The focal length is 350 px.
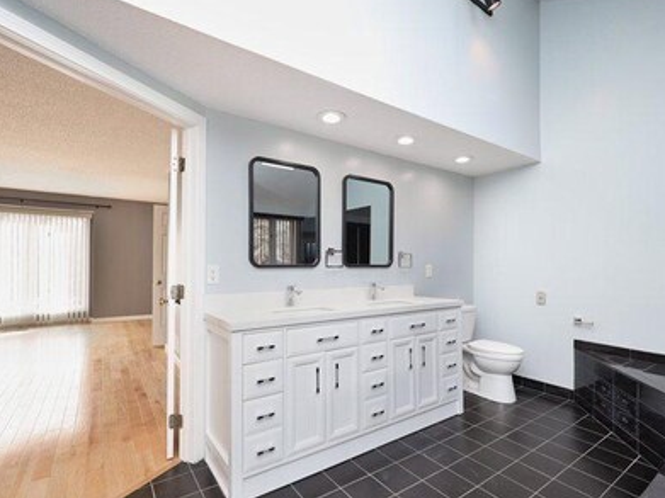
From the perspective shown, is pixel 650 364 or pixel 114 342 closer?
pixel 650 364

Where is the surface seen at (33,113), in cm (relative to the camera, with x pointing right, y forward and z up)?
(-228, 283, 102)

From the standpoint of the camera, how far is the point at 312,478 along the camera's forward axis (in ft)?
6.19

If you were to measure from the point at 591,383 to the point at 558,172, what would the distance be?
171 centimetres

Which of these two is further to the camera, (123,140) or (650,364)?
(123,140)

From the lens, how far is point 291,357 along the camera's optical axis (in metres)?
1.86

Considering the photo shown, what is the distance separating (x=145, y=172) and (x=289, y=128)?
9.87 feet

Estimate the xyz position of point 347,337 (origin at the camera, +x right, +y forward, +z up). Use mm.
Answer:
(95, 2065, -529)

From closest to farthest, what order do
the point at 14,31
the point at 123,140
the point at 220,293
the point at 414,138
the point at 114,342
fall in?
the point at 14,31 → the point at 220,293 → the point at 414,138 → the point at 123,140 → the point at 114,342

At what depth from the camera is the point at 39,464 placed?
6.61ft

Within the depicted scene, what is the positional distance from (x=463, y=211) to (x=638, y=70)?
1627 millimetres

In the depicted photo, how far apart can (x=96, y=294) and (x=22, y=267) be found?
1066 mm

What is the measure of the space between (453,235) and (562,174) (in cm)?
102

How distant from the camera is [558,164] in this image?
2.96m

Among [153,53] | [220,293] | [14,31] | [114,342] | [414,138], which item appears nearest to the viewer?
[14,31]

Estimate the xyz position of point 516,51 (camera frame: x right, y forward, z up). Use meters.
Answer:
(1.48, 2.87, 1.57)

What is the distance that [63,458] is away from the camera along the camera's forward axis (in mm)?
2081

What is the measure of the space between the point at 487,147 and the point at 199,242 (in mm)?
2182

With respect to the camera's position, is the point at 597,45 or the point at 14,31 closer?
the point at 14,31

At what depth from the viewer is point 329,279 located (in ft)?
8.62

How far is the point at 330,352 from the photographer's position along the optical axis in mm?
1991

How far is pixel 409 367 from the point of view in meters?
2.34

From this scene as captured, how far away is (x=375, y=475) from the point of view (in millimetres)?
1902
